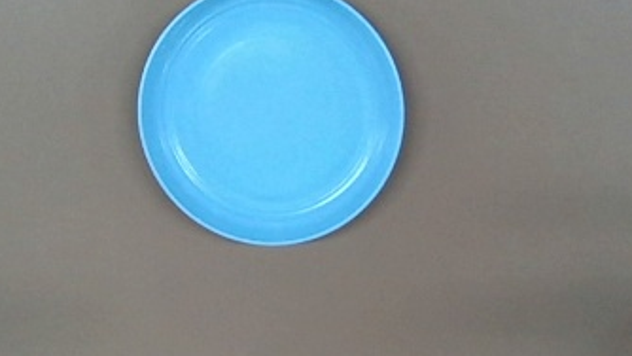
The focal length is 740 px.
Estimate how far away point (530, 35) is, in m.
0.549
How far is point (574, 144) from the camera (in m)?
0.569
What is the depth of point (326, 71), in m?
0.552
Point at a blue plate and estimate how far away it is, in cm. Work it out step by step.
Location: (271, 103)
Endpoints: (176, 17), (364, 205)
Apparent size = √((364 - 176)² + (205 - 17)²) = 266 px
Physical size ≈ 19.8 cm
Distance from the camera = focal length · physical size / apparent size = 740 · 19.8 / 266 = 55.1 cm
